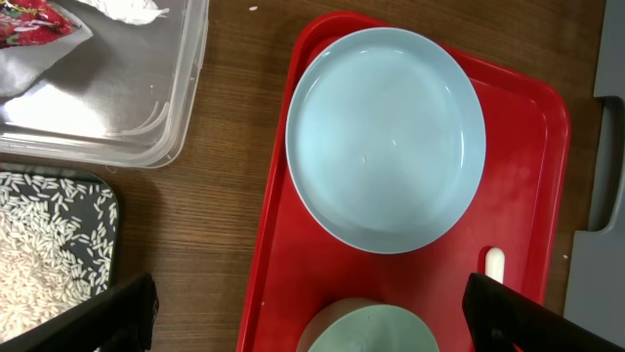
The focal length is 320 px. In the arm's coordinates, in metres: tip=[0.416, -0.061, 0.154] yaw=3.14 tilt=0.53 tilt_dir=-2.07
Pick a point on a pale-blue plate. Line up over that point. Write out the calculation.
Pale-blue plate: pixel (385, 137)
Going straight down, the gripper lands at: (255, 220)
Gap right in the image ~ 0.111 m
Gap up in the image ~ 0.070 m
Image right, in the arm's axes = (cos(yaw), sin(yaw)) = (cos(3.14), sin(3.14)) = (-1.000, 0.002)
Image up, in the arm's axes = (-sin(yaw), cos(yaw)) = (-0.002, -1.000)
Move = gap right * image right + gap up * image up = 0.111 * (-1.000, 0.002) + 0.070 * (-0.002, -1.000) = (-0.111, -0.070) m
New position = tip + move = (0.416, -0.061) + (-0.111, -0.070) = (0.305, -0.131) m
Length of the move = sqrt((-0.111)**2 + (-0.070)**2) = 0.131 m
Already lined up (within 0.02 m)? 0.131 >= 0.02, so no
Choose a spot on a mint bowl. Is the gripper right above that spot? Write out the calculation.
Mint bowl: pixel (371, 331)
Going straight down, the gripper lands at: (255, 220)
Gap right in the image ~ 0.100 m
Gap up in the image ~ -0.099 m
Image right, in the arm's axes = (cos(yaw), sin(yaw)) = (cos(3.14), sin(3.14)) = (-1.000, 0.002)
Image up, in the arm's axes = (-sin(yaw), cos(yaw)) = (-0.002, -1.000)
Move = gap right * image right + gap up * image up = 0.100 * (-1.000, 0.002) + (-0.099) * (-0.002, -1.000) = (-0.100, 0.099) m
New position = tip + move = (0.416, -0.061) + (-0.100, 0.099) = (0.316, 0.038) m
Length of the move = sqrt((-0.100)**2 + 0.099**2) = 0.141 m
Lined up (within 0.02 m)? 0.141 >= 0.02, so no
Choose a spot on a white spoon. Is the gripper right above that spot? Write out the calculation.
White spoon: pixel (495, 263)
Going straight down, the gripper lands at: (255, 220)
Gap right in the image ~ 0.232 m
Gap up in the image ~ -0.048 m
Image right, in the arm's axes = (cos(yaw), sin(yaw)) = (cos(3.14), sin(3.14)) = (-1.000, 0.002)
Image up, in the arm's axes = (-sin(yaw), cos(yaw)) = (-0.002, -1.000)
Move = gap right * image right + gap up * image up = 0.232 * (-1.000, 0.002) + (-0.048) * (-0.002, -1.000) = (-0.232, 0.048) m
New position = tip + move = (0.416, -0.061) + (-0.232, 0.048) = (0.184, -0.013) m
Length of the move = sqrt((-0.232)**2 + 0.048**2) = 0.237 m
Lined up (within 0.02 m)? 0.237 >= 0.02, so no
